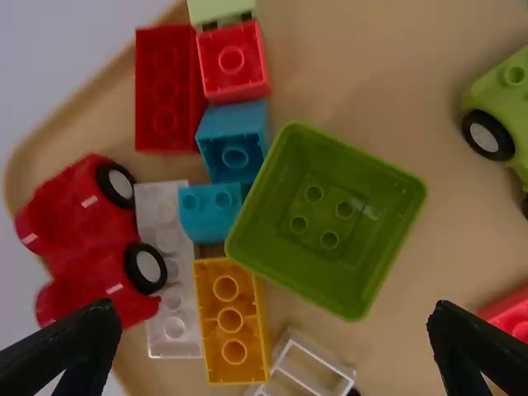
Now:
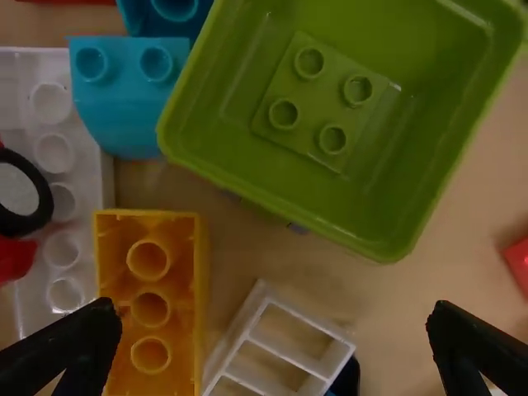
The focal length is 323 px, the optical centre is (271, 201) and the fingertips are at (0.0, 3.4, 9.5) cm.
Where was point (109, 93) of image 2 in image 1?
[198, 216]
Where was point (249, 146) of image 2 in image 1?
[277, 244]
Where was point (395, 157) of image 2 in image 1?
[371, 252]
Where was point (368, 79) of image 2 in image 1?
[350, 203]
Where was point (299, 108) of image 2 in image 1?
[307, 221]
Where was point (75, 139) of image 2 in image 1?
[179, 231]
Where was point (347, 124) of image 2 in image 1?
[338, 230]
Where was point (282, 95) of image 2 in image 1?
[297, 213]
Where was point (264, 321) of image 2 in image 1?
[290, 358]
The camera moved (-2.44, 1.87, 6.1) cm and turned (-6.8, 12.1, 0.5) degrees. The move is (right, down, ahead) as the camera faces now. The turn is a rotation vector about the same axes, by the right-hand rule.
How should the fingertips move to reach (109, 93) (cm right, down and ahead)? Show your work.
Same point in image 1: (198, 216)
Lens distortion: small
Without the rotation = (198, 216) rotated by (6.8, -12.1, -0.5) degrees = (121, 178)
Disparity in y = 178 - 93 = 85 px
Pixels from centre = 178 - 201 = -23 px
Depth = (focal length * move down - pixels from centre * move ahead) / disparity = (323 * 1.87 - (-23) * 6.1) / 85 = (604.01 - (-140.3)) / 85 = 744.31 / 85 = 8.8 cm
Right of the camera = (x - centre x) * depth / focal length = (109 - 271) * 8.8 / 323 = -4.4 cm
Down from the camera = (y - centre y) * depth / focal length = (93 - 201) * 8.8 / 323 = -2.9 cm
From the fingertips = (right, down, depth) - fingertips = (-4.4, -2.9, 8.8) - (0.0, 3.4, 9.5) = (-4.4, -6.3, -0.7) cm
Between the fingers? no
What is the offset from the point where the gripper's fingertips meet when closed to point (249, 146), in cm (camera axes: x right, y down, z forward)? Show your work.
Same point in image 1: (277, 244)
Lens distortion: small
Without the rotation = (277, 244) rotated by (6.8, -12.1, -0.5) degrees = (208, 206)
Disparity in y = 206 - 146 = 60 px
Pixels from centre = 206 - 201 = 5 px
Depth = (focal length * move down - pixels from centre * move ahead) / disparity = (323 * 1.87 - 5 * 6.1) / 60 = (604.01 - 30.5) / 60 = 573.51 / 60 = 9.6 cm
Right of the camera = (x - centre x) * depth / focal length = (249 - 271) * 9.6 / 323 = -0.7 cm
Down from the camera = (y - centre y) * depth / focal length = (146 - 201) * 9.6 / 323 = -1.6 cm
From the fingertips = (right, down, depth) - fingertips = (-0.7, -1.6, 9.6) - (0.0, 3.4, 9.5) = (-0.7, -5.0, 0.1) cm
Between the fingers? no
